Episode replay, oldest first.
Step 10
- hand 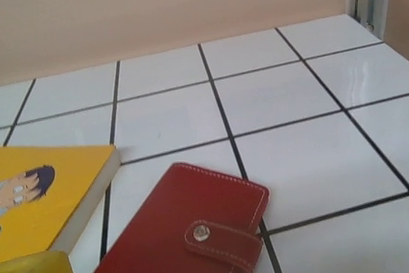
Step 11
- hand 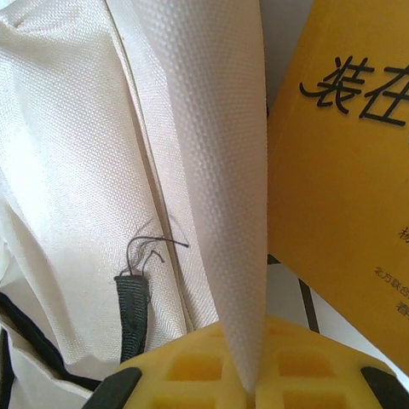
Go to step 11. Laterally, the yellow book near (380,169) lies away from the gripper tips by 3 cm to the right.
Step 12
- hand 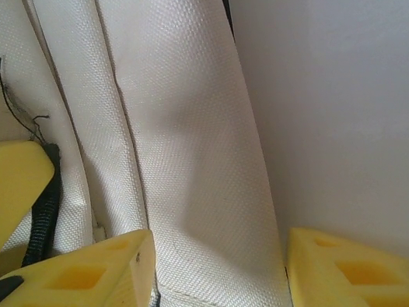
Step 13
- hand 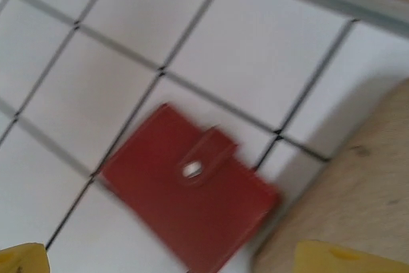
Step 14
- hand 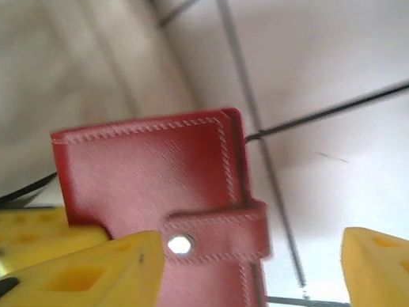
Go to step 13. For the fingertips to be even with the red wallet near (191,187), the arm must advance 10 cm.
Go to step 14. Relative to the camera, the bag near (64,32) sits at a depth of 22 cm.
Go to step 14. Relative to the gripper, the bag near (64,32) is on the left.
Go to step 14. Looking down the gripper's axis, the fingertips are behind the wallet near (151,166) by 4 cm.
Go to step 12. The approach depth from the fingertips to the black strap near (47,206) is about 3 cm.
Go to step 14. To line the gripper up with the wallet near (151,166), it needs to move 4 cm to the left.
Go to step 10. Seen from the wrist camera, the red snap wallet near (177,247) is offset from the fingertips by 4 cm to the left.
